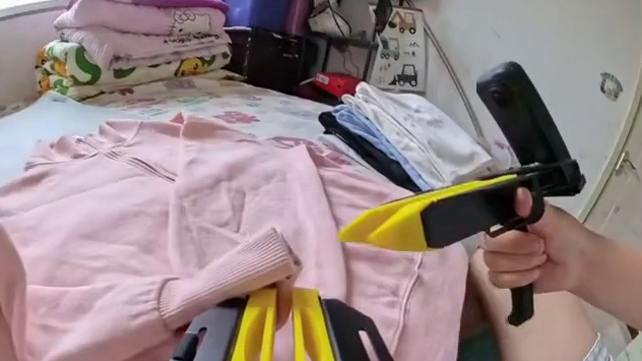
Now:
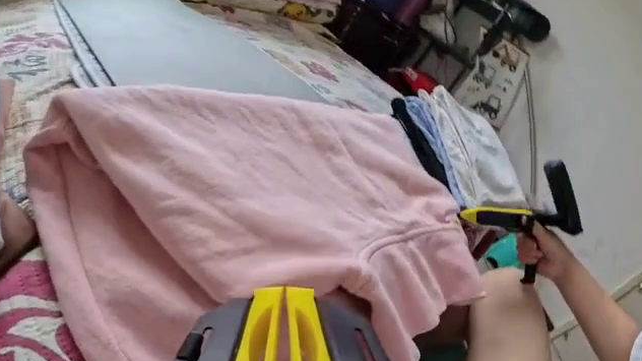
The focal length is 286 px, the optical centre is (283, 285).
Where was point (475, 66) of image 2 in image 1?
[379, 45]
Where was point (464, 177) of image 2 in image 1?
[424, 164]
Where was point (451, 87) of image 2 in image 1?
[365, 76]
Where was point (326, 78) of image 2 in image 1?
[246, 123]
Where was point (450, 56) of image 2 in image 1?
[351, 46]
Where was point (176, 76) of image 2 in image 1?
[87, 196]
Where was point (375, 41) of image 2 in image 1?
[277, 62]
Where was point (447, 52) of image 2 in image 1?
[347, 43]
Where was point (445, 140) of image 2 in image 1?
[389, 136]
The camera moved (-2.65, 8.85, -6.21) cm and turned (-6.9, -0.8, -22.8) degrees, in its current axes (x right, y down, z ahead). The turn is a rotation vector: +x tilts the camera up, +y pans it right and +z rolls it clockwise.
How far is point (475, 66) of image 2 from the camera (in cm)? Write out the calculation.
In image 1: (379, 45)
Lens distortion: too large to triangulate
Estimated depth ≈ 158.1 cm
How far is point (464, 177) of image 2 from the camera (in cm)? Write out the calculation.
In image 1: (424, 164)
Lens distortion: too large to triangulate
Estimated depth ≈ 71.1 cm
